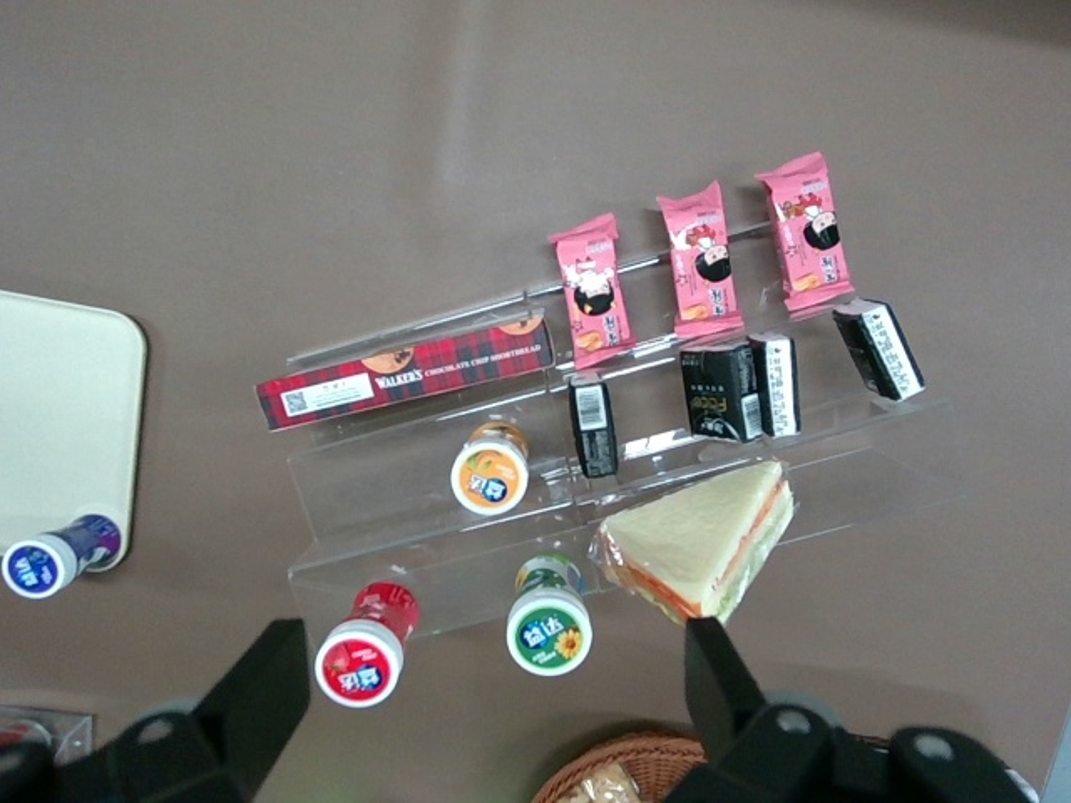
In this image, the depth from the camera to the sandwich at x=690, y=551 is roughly forty-one centimetres.
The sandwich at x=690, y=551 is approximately thirteen centimetres in width.
